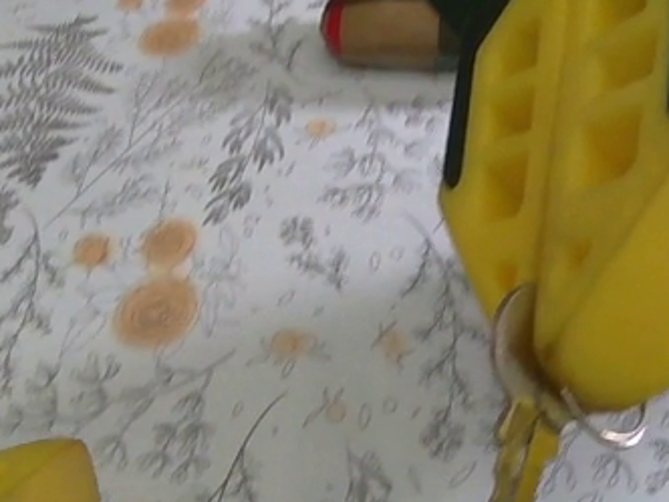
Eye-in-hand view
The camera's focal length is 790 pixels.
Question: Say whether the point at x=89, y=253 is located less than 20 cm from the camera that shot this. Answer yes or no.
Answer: No.

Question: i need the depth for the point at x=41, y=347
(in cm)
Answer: 38 cm.

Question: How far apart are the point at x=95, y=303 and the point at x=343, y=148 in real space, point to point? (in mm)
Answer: 149 mm.

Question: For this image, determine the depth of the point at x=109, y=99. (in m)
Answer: 0.48 m.

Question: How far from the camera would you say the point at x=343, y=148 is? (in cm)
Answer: 43 cm.

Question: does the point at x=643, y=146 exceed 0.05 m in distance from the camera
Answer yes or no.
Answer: Yes.

